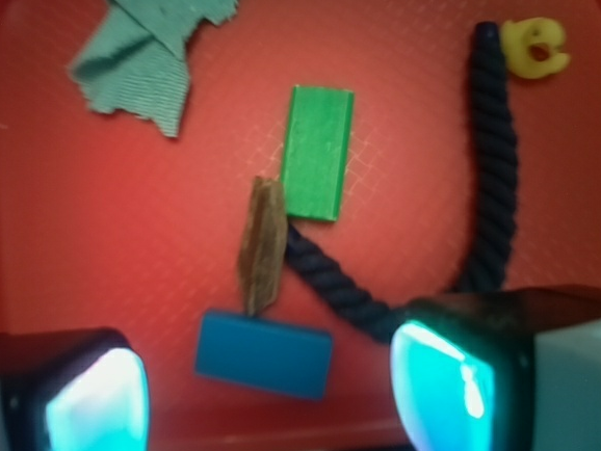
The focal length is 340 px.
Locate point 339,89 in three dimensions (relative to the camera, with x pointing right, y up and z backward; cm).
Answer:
(1.9, 6.4, -16.3)

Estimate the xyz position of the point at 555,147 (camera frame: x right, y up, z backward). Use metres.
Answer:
(0.127, 0.039, -0.170)

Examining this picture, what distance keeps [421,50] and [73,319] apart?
0.227 meters

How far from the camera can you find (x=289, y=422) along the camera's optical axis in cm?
15.6

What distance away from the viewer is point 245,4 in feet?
0.578

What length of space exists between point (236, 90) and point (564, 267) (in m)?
0.184

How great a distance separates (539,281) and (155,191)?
194mm

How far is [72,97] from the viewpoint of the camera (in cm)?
17.4

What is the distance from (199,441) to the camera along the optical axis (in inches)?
5.95

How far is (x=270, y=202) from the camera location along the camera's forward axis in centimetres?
15.3

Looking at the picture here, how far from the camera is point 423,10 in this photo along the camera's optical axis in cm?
17.6

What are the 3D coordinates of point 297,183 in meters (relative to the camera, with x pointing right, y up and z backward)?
(-0.001, 0.020, -0.161)

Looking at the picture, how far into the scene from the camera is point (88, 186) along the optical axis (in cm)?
17.1

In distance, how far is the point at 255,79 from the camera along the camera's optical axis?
0.173m

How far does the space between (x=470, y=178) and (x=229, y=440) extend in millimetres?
168

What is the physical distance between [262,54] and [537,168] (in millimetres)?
148

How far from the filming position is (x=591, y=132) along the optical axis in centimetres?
17.0

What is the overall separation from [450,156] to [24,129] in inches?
9.01
